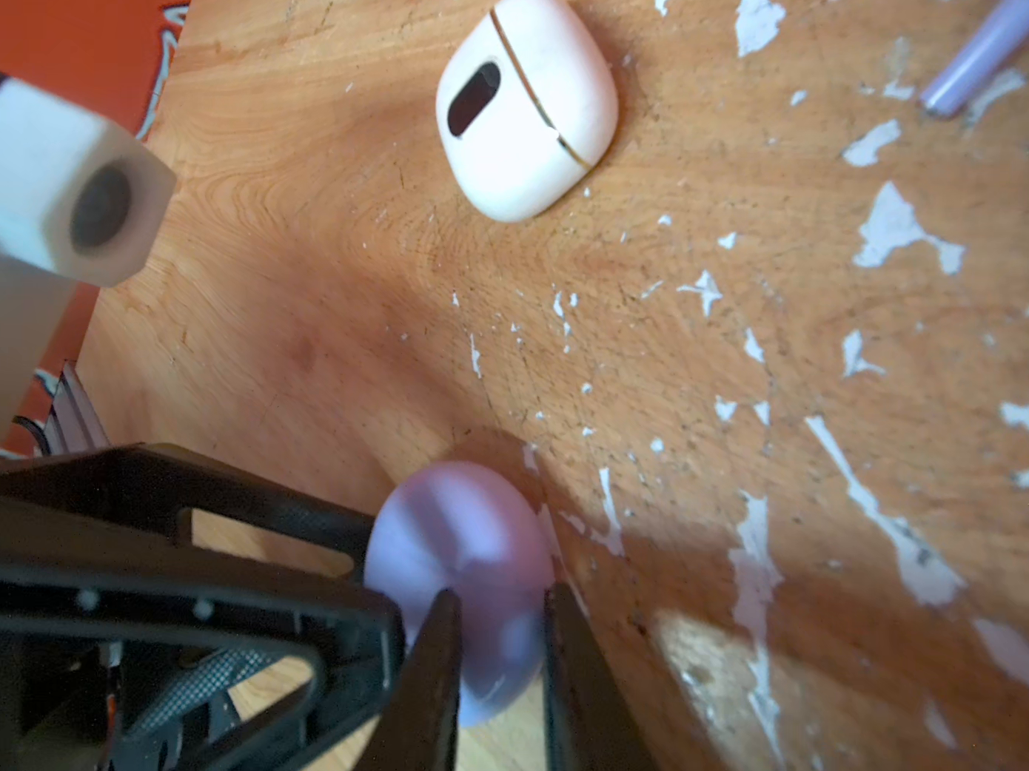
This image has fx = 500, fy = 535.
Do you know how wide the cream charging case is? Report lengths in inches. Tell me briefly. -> The cream charging case is roughly 1.7 inches across.
